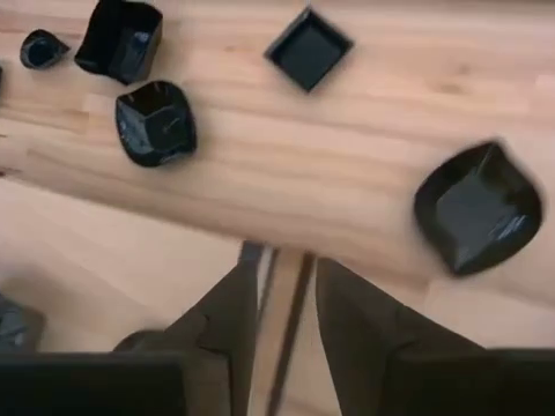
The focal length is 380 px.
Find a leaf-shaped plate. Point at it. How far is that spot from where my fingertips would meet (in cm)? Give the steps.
Where the fingertips would meet: at (289, 274), depth ≈ 10.9 cm
Leaf-shaped plate: at (478, 208), depth ≈ 29.3 cm
Forward = object depth - fingertip depth = 29.3 - 10.9 = 18.4 cm
Right of the fingertips ≈ 16.7 cm
Down from the fingertips ≈ -2.1 cm
Distance = √(forward² + right² + down²) = √(18.4² + 16.7² + (-2.1)²) = 24.9 cm
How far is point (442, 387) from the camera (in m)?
0.048
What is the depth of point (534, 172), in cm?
29.9
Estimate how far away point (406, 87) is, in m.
0.334
